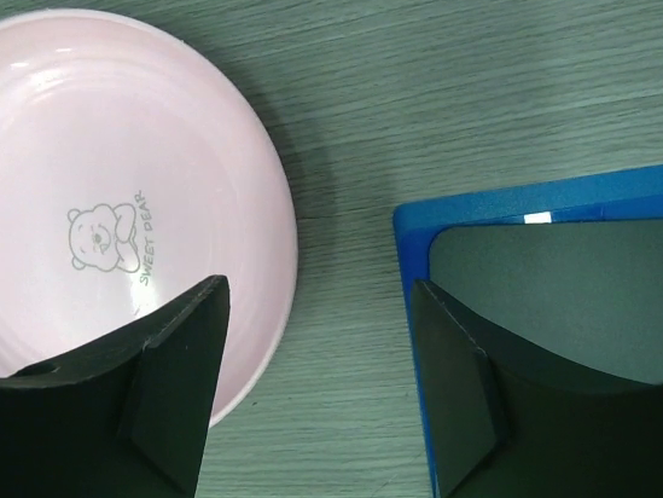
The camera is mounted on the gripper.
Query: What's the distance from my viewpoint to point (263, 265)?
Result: ~8in.
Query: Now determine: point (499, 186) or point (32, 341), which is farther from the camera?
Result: Point (32, 341).
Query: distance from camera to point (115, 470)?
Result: ~3in.
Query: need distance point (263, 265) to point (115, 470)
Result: ~6in.
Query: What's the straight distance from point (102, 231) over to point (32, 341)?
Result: ~3in.
